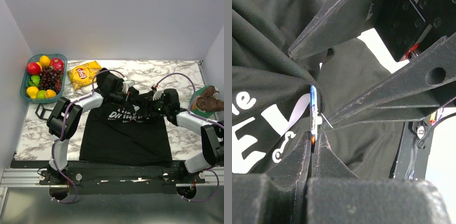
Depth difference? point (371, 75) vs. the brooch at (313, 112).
210 mm
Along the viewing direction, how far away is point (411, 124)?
443 mm
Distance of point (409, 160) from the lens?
439 mm
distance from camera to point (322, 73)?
265 mm
